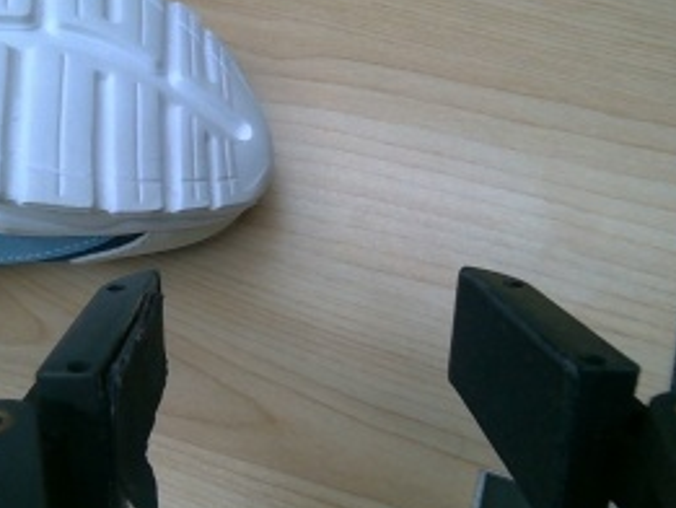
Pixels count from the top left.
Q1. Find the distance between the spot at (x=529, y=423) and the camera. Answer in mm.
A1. That's 83 mm.

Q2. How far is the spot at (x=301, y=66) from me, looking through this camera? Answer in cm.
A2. Depth: 20.9 cm.

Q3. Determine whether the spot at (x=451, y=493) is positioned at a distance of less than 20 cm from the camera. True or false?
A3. true

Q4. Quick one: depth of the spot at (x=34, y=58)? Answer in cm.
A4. Maybe 13.0 cm.

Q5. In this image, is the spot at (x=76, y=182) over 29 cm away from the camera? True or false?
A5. false

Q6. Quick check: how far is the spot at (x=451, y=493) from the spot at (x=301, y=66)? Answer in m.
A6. Somewhere around 0.151 m.

